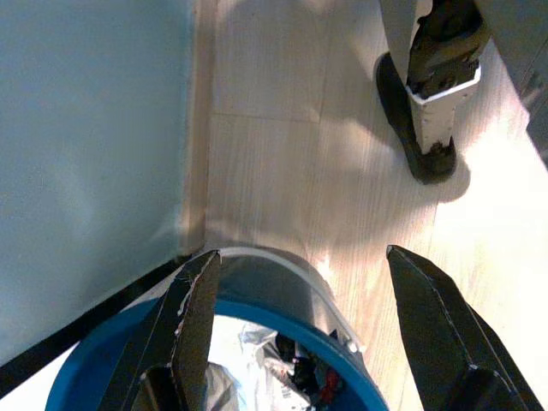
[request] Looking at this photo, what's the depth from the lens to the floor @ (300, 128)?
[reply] 0.540 m
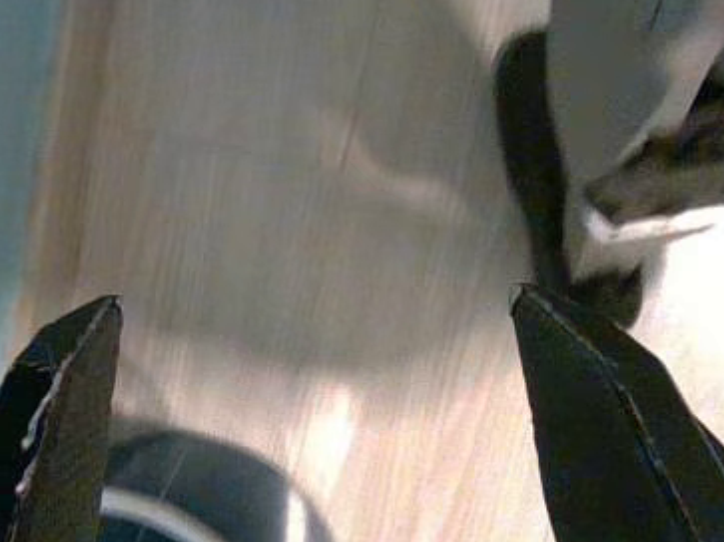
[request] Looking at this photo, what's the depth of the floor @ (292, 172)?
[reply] 0.554 m
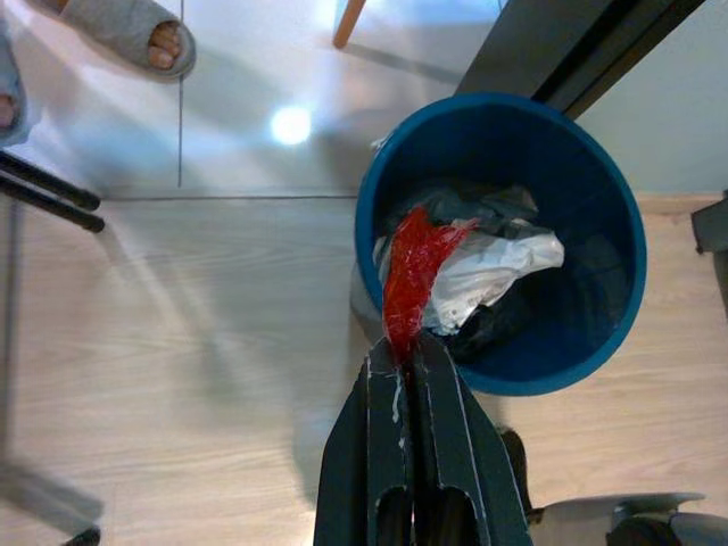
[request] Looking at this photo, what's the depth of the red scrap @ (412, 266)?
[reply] 0.099 m
